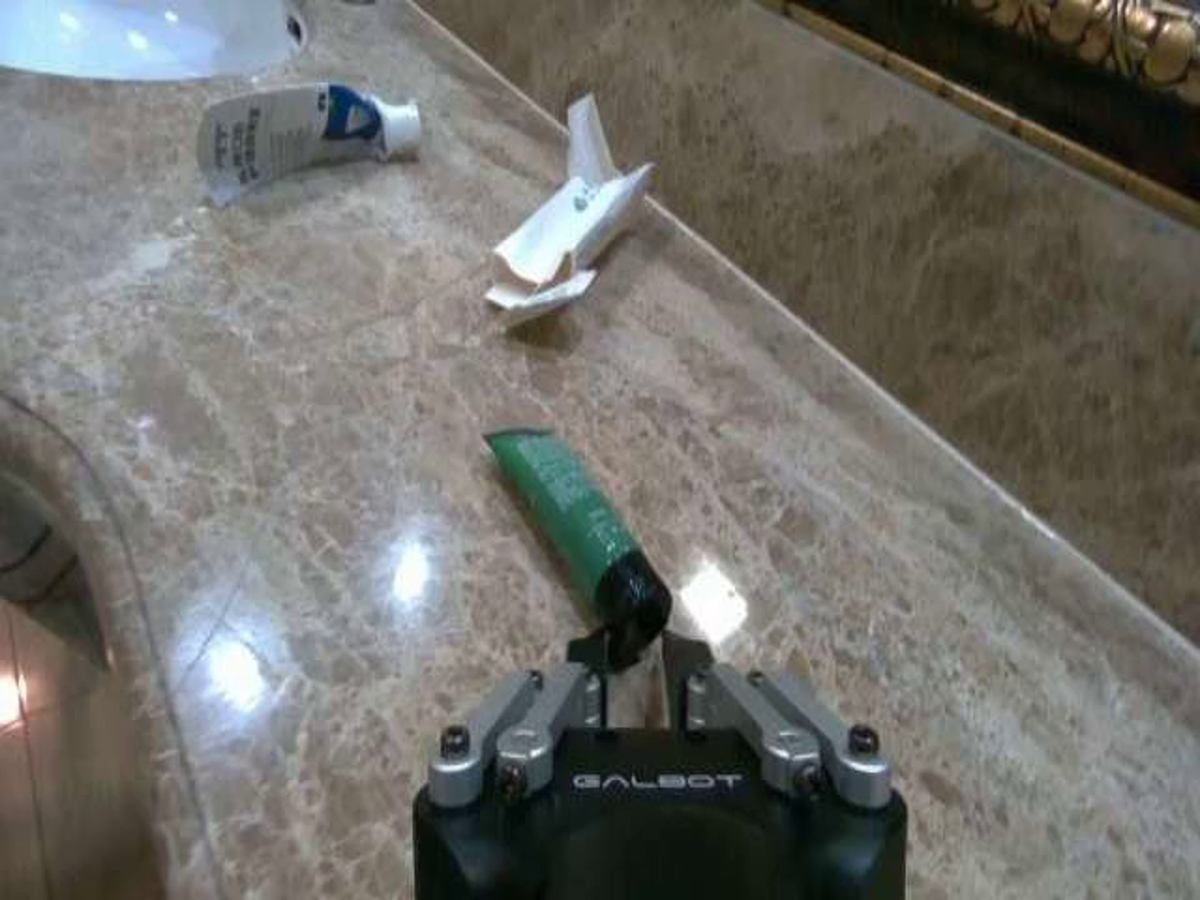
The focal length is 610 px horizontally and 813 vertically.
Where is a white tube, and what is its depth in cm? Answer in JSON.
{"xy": [293, 132], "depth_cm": 38.6}
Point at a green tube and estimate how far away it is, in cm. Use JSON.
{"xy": [563, 501], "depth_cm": 24.3}
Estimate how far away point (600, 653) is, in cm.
18.9
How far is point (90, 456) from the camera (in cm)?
23.4
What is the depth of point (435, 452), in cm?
27.3
